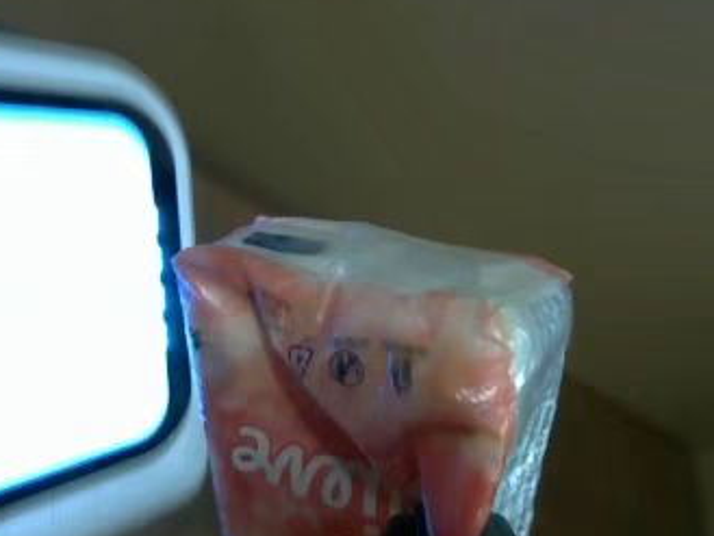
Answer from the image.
Operator: What is the depth value of the point at (x=667, y=200)? Tell me briefly.
Robot: Around 29 centimeters.
Operator: How far is the point at (x=370, y=83) located from the point at (x=667, y=200)? Tell me briefly.
Robot: Around 14 centimeters, point to point.
Operator: What's the range from the camera to the point at (x=370, y=83)? Tell me briefly.
Robot: 25 centimeters from the camera.
